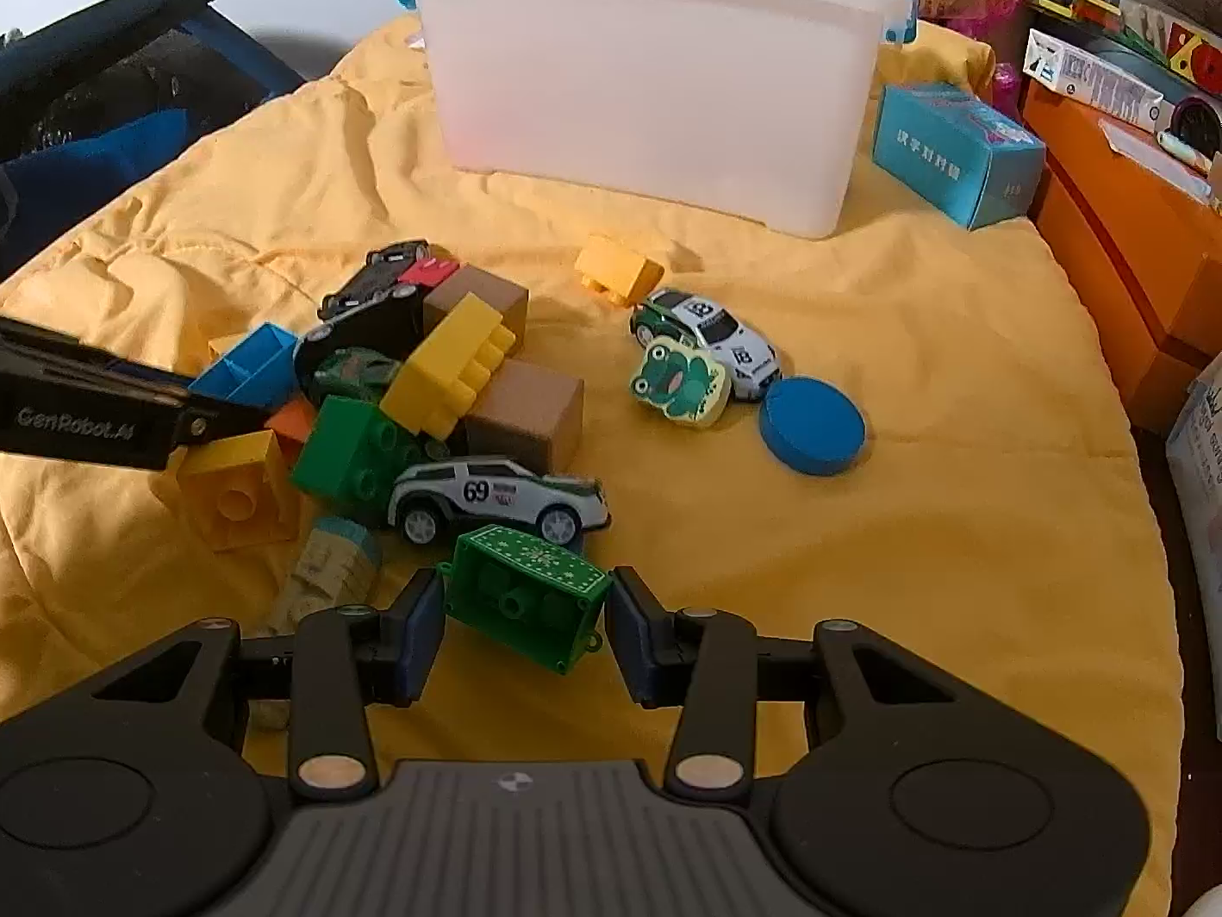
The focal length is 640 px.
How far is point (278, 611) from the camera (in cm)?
16.8
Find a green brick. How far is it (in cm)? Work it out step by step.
Location: (525, 597)
Opposite edges: (454, 552), (596, 630)
Span in the image = √((596 − 454)² + (630 − 552)²) = 162 px
Real span ≈ 3.5 cm
Depth = focal length × real span / span in the image = 640 × 3.5 / 162 = 13.8 cm
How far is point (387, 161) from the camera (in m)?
0.38
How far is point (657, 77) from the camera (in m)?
0.28
